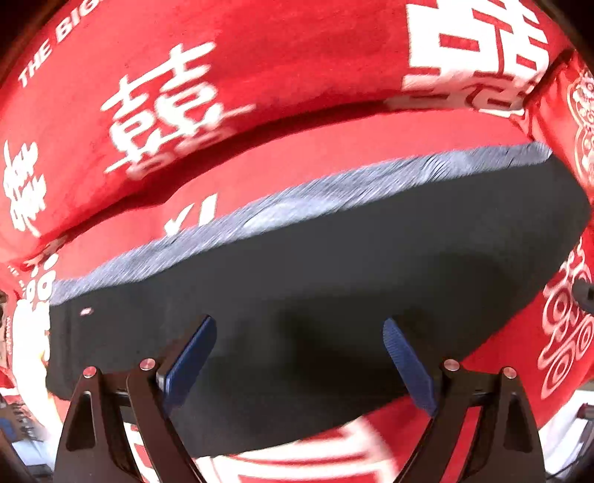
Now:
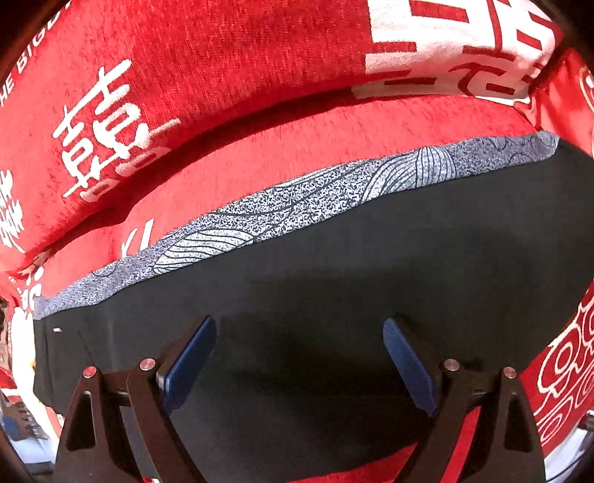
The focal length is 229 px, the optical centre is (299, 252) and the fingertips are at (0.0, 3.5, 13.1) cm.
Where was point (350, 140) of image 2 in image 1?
[383, 144]
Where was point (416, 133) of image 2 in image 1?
[434, 140]
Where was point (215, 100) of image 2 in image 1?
[289, 94]
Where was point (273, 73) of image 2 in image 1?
[337, 80]
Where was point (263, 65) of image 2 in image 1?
[330, 72]
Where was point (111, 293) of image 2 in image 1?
[168, 265]
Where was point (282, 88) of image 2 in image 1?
[341, 94]
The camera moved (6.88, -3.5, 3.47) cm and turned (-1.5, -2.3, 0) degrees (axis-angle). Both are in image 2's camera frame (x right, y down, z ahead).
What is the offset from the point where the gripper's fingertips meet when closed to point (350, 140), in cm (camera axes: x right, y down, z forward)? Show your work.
Match in image 1: (383, 144)
Lens distortion: too large to triangulate
Estimated depth ≈ 17.5 cm
Right of the camera ≈ 4.3 cm
Down from the camera ≈ -9.5 cm
From the fingertips = (right, down, depth) − fingertips = (4.3, -9.5, 17.5) − (0.0, 3.5, 13.1) = (4.3, -13.0, 4.4) cm
If I closed now, would that point be between the fingertips? no
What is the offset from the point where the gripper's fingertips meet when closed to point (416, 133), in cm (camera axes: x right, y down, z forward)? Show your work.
Match in image 1: (434, 140)
Lens distortion: too large to triangulate
Estimated depth ≈ 16.6 cm
Right of the camera ≈ 10.5 cm
Down from the camera ≈ -10.8 cm
From the fingertips = (right, down, depth) − fingertips = (10.5, -10.8, 16.6) − (0.0, 3.5, 13.1) = (10.5, -14.3, 3.5) cm
If I closed now, would that point be between the fingertips? no
